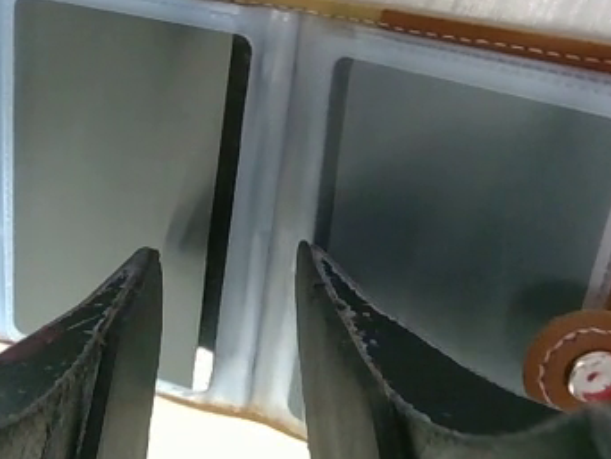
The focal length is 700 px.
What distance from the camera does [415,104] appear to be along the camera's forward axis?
0.435 feet

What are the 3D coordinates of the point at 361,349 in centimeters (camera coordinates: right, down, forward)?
(0.7, 1.5, 9.3)

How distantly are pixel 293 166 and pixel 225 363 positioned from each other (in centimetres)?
5.1

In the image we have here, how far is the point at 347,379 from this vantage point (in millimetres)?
88

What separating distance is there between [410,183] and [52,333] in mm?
74

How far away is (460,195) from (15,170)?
0.098m

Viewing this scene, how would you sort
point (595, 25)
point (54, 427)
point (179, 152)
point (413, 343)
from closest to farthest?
point (54, 427)
point (413, 343)
point (595, 25)
point (179, 152)

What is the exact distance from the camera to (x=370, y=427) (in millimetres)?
73

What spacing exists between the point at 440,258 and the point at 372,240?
0.54 inches

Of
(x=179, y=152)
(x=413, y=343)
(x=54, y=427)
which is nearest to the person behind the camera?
(x=54, y=427)

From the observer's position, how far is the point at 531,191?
0.435ft

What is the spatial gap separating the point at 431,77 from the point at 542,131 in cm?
2.2

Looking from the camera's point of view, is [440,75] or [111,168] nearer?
[440,75]

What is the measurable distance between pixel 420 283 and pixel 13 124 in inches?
3.74

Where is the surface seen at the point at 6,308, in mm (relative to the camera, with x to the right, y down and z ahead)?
(-75, 20, 173)

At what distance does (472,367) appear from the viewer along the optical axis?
0.148 metres

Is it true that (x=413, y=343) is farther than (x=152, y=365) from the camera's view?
No

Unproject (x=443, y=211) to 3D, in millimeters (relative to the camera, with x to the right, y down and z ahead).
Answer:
(27, -4, 139)

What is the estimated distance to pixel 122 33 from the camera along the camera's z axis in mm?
138

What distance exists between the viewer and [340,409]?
0.092 m

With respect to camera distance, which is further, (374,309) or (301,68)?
(301,68)

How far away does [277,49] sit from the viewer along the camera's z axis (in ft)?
0.438

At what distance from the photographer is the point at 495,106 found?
0.129 m
